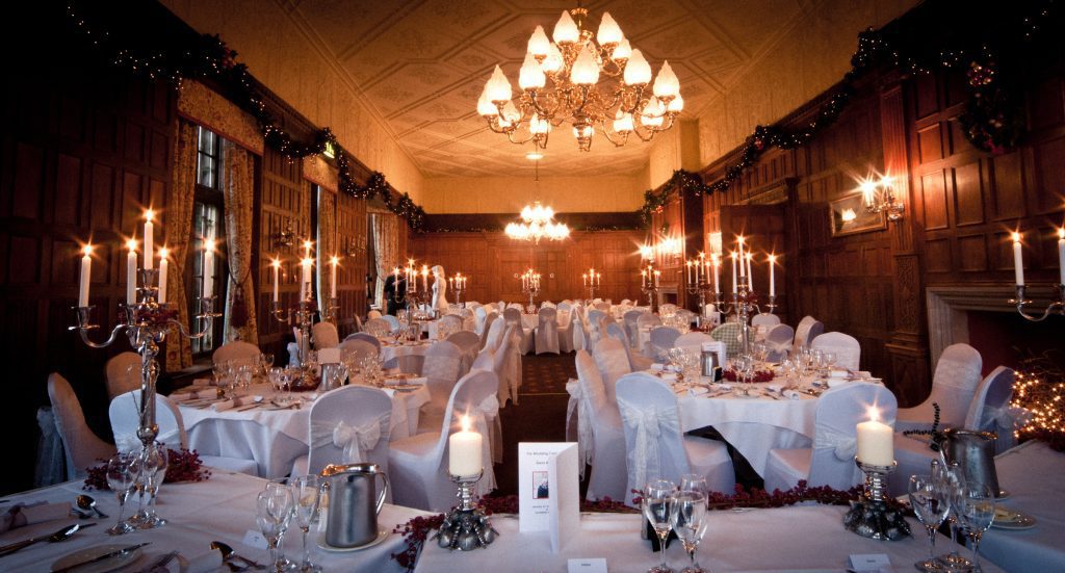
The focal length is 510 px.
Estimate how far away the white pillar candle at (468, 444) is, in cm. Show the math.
Endpoints: (466, 415), (465, 480)
Actual span ~ 17.3 cm
Apparent span = sqrt((466 - 465)**2 + (480 - 415)**2) = 65 px
Distance from the camera = focal length * actual span / apparent span = 510 * 17.3 / 65 = 135.7 cm
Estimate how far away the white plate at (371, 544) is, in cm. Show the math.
Endpoints: (316, 543), (393, 532)
Actual span ~ 20.1 cm
Apparent span = sqrt((393 - 316)**2 + (543 - 532)**2) = 78 px
Distance from the camera = focal length * actual span / apparent span = 510 * 20.1 / 78 = 131.4 cm
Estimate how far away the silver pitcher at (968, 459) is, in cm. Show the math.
Endpoints: (993, 435), (993, 496)
Actual span ~ 17.6 cm
Apparent span = 496 - 435 = 61 px
Distance from the camera = focal length * actual span / apparent span = 510 * 17.6 / 61 = 147.1 cm
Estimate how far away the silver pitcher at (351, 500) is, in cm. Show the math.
Endpoints: (353, 463), (353, 548)
Actual span ~ 22.0 cm
Apparent span = 548 - 463 = 85 px
Distance from the camera = focal length * actual span / apparent span = 510 * 22.0 / 85 = 132.0 cm
